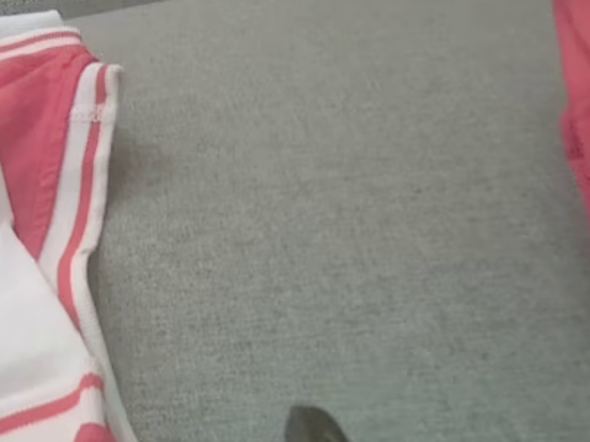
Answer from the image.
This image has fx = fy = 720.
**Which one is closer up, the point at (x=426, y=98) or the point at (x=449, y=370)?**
point at (x=449, y=370)

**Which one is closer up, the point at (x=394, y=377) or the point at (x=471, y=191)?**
point at (x=394, y=377)

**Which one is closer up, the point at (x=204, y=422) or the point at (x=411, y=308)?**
point at (x=204, y=422)

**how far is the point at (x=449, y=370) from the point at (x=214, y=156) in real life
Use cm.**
10.1

